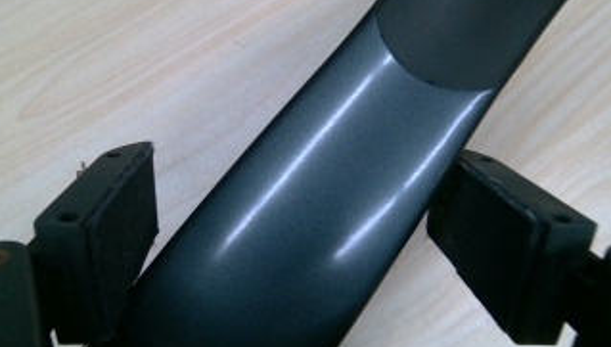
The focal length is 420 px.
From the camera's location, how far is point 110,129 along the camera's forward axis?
0.156 m

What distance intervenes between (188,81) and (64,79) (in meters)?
0.051

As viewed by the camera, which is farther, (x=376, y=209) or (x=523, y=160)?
(x=523, y=160)

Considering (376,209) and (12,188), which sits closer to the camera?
(376,209)

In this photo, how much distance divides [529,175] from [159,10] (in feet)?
0.543

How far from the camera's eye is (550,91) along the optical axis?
0.593 ft

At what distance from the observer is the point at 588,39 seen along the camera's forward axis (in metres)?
0.190

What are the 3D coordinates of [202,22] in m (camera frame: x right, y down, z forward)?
(-0.045, -0.065, 0.174)

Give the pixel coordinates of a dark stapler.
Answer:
(322, 221)

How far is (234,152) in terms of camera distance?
160 mm

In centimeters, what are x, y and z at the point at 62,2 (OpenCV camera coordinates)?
(-10.6, -7.5, 17.0)

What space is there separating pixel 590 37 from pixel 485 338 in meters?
0.137

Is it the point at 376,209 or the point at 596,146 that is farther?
the point at 596,146

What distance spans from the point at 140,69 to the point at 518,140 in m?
0.155

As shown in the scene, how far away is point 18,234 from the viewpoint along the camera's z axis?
14.1 centimetres

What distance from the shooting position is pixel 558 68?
18.4 cm

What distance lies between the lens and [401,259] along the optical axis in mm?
155

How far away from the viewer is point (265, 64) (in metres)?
0.171
